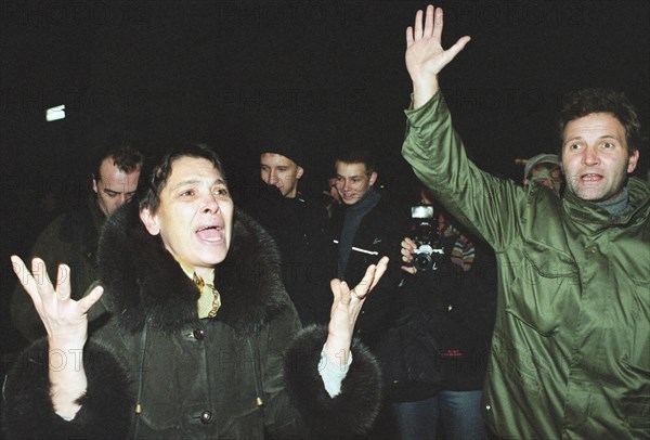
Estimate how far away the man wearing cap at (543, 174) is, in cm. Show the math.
Edges: (554, 154), (554, 193)
Actual span: about 26.8 cm
Span in the image = 193 - 154 = 39 px
Focal length: about 540 px
Distance = focal length * actual span / span in the image = 540 * 26.8 / 39 = 371.1 cm
